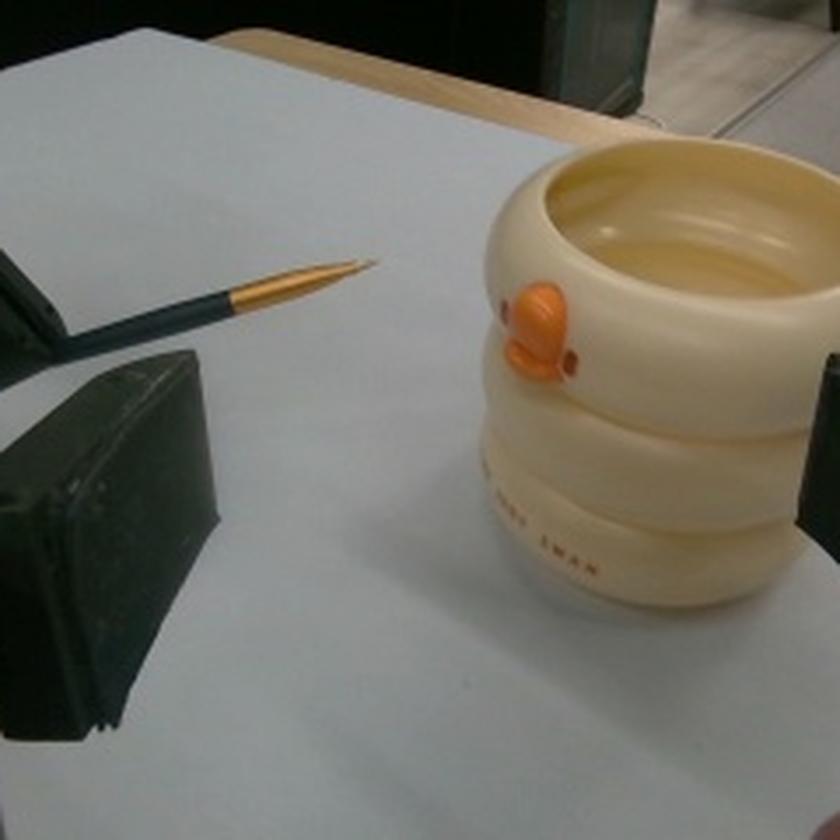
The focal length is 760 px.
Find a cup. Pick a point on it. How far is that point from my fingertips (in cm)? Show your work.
Where the fingertips would meet: pixel (527, 463), depth ≈ 11.2 cm
Cup: pixel (708, 351), depth ≈ 15.3 cm
Forward = object depth - fingertip depth = 15.3 - 11.2 = 4.1 cm
Right of the fingertips ≈ 4.0 cm
Down from the fingertips ≈ -2.0 cm
Distance = sqrt(forward^2 + right^2 + down^2) = sqrt(4.1^2 + 4.0^2 + (-2.0)^2) = 6.1 cm
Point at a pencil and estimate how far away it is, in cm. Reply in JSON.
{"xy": [187, 313], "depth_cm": 20.2}
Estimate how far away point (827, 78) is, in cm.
242.6
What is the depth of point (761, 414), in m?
0.16
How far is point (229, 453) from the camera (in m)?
0.26
